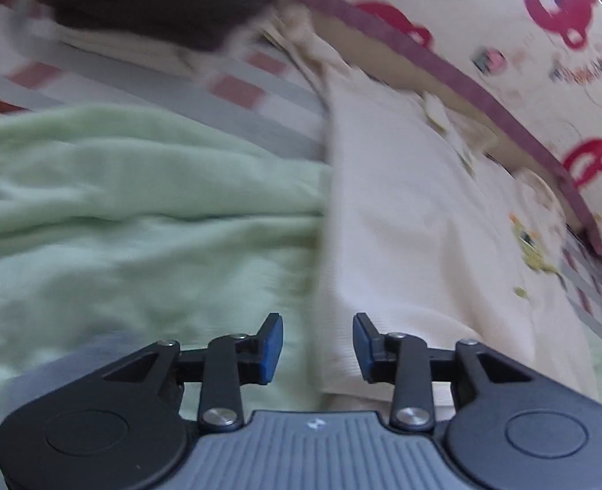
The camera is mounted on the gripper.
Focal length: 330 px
Checking: how far is point (42, 319) from my camera right now? In millimetres, please. Reply in plain English. Answer: About 138 millimeters from the camera.
What's the depth of point (153, 28) in this frame? In millimetres, please. Reply in plain English. Answer: About 305 millimeters.
Compute the depth of point (130, 210) in camera coordinates. In millimetres, please. Reply in plain English. Answer: It's about 194 millimeters away.
Okay, point (410, 368) versus point (237, 160): which one's closer to the camera? Reply in plain English. Answer: Going with point (410, 368).
